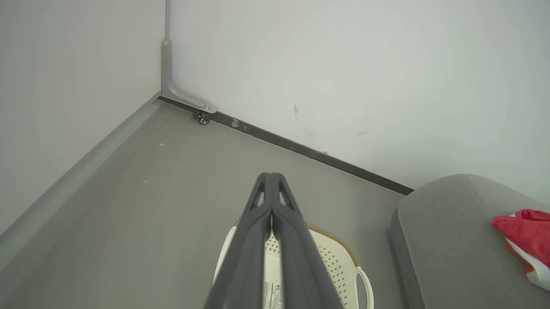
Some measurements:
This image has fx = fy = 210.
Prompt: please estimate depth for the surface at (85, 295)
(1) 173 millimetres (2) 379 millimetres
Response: (2) 379 millimetres

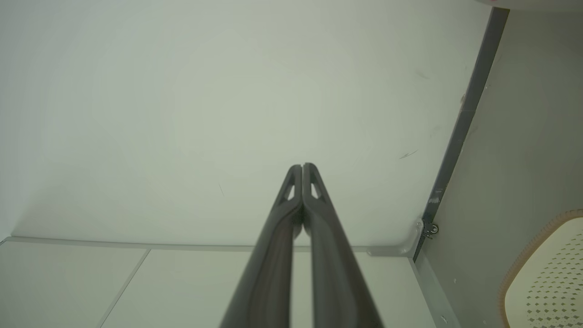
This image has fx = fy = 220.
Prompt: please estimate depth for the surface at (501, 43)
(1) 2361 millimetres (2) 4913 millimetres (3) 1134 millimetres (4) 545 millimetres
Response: (4) 545 millimetres

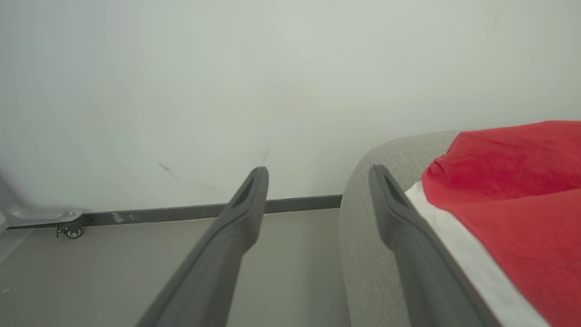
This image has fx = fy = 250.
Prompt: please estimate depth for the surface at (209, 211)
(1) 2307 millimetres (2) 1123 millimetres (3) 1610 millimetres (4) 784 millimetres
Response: (4) 784 millimetres

